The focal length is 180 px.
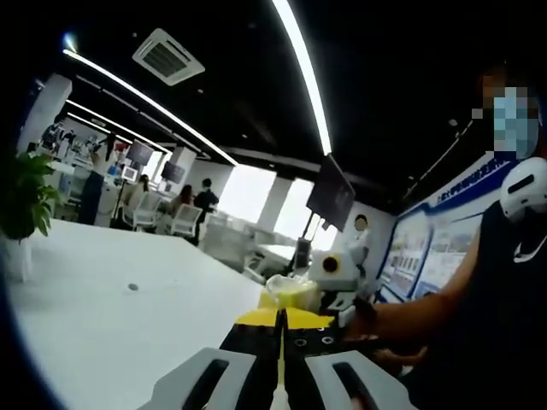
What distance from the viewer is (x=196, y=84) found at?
2.249 metres

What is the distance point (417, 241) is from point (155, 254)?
11.053ft

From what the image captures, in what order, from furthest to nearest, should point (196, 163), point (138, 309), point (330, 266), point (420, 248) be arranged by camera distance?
point (196, 163)
point (420, 248)
point (138, 309)
point (330, 266)

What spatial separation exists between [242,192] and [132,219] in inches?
156.80

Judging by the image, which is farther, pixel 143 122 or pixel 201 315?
pixel 143 122

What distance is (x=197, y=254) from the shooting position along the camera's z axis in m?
1.055

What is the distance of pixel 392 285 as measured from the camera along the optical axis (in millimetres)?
2710

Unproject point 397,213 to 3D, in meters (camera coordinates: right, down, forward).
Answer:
(3.045, -0.266, 4.119)

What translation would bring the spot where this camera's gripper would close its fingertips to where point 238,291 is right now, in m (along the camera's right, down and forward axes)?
(-0.209, 0.279, 0.687)

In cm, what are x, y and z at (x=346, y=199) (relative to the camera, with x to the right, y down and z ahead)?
(48.3, -18.0, 131.6)

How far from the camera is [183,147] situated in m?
5.378

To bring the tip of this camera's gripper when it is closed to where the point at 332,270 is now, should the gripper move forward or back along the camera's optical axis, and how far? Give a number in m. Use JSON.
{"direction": "forward", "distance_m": 0.117}

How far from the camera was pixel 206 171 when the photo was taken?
6185 millimetres

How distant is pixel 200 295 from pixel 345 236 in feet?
14.313

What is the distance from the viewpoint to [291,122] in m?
3.043

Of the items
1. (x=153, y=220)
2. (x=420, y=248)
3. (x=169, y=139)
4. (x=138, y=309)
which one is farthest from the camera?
(x=169, y=139)

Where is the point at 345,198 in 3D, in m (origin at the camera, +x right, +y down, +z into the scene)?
(0.472, -0.185, 1.303)

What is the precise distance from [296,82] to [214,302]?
2.691 m

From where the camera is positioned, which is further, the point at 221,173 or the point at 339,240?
the point at 221,173

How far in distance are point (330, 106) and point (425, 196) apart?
2.398 metres

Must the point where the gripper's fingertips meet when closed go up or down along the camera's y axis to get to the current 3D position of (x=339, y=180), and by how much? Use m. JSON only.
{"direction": "up", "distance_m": 0.336}

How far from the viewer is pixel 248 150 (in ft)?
16.058

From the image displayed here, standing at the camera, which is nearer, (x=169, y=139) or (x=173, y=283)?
(x=173, y=283)

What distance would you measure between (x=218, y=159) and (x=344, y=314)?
6.725 meters

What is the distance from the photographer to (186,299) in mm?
543

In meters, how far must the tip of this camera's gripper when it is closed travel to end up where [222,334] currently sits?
0.470

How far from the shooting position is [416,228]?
2.656 m
